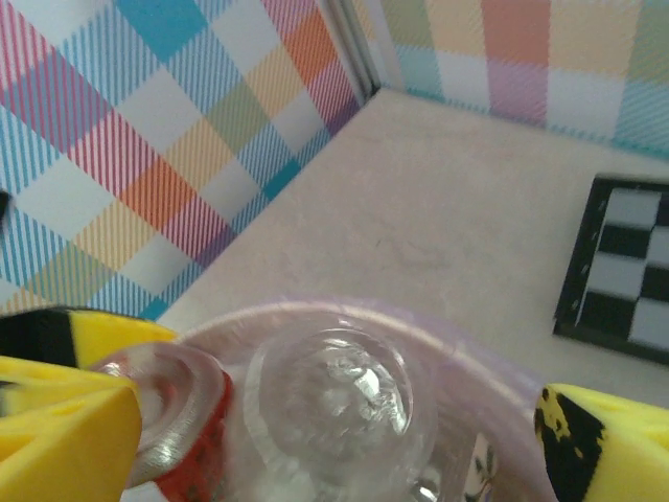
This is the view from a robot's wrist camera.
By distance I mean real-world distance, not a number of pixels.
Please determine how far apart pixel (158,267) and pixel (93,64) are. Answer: 31.3 cm.
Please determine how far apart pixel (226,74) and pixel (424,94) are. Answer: 33.4 cm.
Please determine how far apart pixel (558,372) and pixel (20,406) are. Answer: 42.2 cm.
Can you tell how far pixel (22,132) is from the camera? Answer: 48.1 cm.
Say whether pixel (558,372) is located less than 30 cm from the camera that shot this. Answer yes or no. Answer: No.
